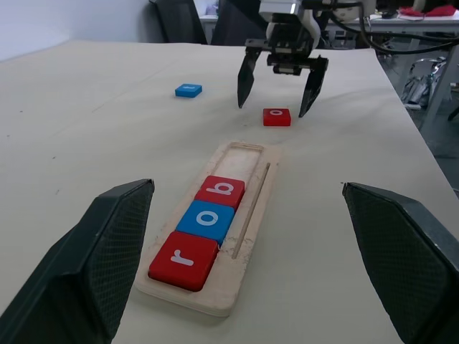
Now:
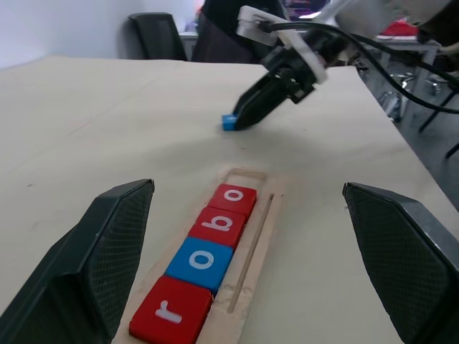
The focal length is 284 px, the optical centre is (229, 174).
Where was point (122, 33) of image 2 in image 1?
[143, 17]
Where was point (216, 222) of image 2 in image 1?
[219, 188]
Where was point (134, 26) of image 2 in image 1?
[155, 9]
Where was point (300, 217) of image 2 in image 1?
[297, 187]
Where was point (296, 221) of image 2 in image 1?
[293, 190]
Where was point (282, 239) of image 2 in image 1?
[277, 205]
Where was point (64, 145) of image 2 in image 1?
[84, 120]
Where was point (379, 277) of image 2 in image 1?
on the gripper
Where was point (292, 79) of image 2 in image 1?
moved
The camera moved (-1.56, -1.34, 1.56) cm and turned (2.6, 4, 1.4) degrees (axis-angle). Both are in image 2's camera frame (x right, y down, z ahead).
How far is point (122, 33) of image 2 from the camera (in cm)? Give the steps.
Match in image 1: (143, 17)
Lens distortion: small
With the camera's turn undone = (143, 17) rotated by (-2.6, -4, -1.4) degrees = (119, 32)
Parallax in x = 119 - 122 = -3 px, too small to triangulate
Depth by eye: about 99.6 cm
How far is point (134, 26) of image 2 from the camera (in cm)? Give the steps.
Match in image 1: (155, 9)
Lens distortion: small
With the camera's turn undone = (155, 9) rotated by (-2.6, -4, -1.4) degrees = (132, 25)
Parallax in x = 132 - 134 = -2 px, too small to triangulate
Depth by eye: about 102.9 cm
